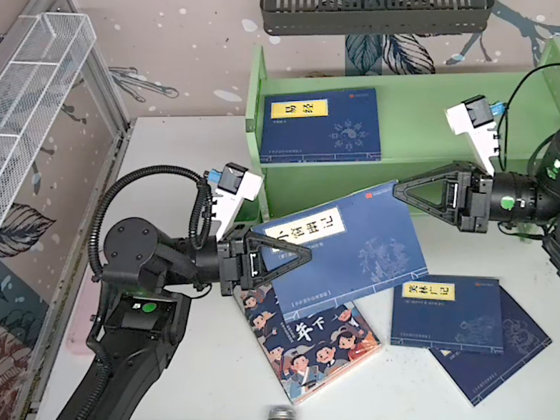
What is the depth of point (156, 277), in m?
0.58
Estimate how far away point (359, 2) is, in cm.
107.5
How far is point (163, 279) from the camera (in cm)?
58.0
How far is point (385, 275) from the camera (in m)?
0.63
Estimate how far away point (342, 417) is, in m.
0.82
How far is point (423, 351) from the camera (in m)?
0.87
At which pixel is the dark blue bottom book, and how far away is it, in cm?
(478, 373), 84.5 cm
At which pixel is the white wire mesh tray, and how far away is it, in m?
(1, 150), 0.763 m
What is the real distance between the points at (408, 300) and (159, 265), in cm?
49.3
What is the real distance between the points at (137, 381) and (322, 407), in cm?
38.4
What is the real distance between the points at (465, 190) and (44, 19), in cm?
79.2
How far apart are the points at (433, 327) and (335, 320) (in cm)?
17.0
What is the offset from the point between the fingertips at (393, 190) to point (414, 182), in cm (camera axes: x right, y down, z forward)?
2.3, -1.0, -1.1
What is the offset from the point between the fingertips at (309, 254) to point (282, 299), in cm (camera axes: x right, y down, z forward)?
-3.3, 5.4, -0.4
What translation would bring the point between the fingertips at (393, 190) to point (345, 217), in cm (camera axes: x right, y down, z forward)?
-5.6, 3.3, 0.8
